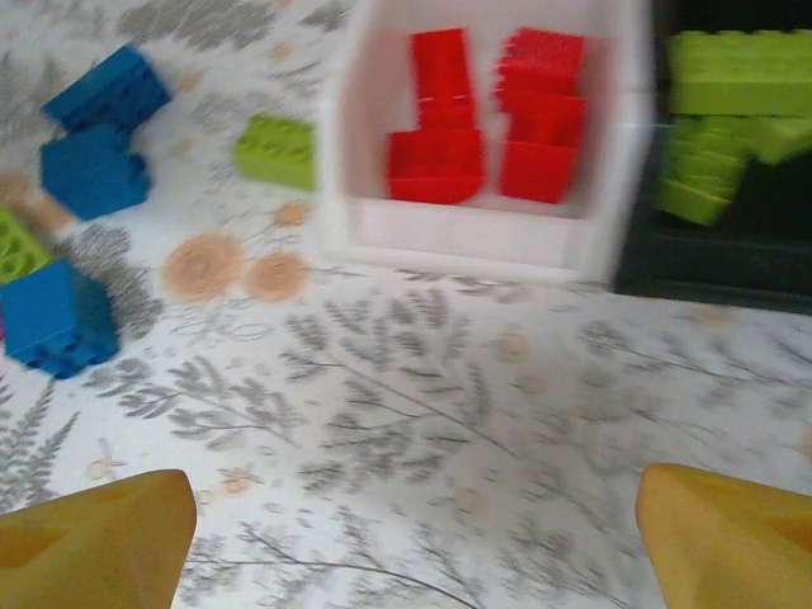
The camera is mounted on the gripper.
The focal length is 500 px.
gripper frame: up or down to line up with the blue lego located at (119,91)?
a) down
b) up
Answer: b)
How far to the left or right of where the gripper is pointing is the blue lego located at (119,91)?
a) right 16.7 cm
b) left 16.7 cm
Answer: b)
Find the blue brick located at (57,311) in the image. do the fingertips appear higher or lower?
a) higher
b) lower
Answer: b)
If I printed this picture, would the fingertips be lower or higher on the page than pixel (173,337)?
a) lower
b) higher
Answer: a)
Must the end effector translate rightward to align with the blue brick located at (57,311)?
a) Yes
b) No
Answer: b)
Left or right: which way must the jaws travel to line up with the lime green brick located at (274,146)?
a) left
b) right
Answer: a)
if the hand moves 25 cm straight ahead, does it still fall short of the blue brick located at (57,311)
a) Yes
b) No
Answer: b)
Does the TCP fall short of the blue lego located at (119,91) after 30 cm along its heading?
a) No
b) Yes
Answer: a)
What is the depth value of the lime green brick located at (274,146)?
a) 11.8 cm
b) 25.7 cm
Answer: b)
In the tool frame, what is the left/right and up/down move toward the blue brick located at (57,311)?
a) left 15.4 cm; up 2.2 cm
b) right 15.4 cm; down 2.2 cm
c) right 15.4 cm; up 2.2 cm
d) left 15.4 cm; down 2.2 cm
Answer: d)
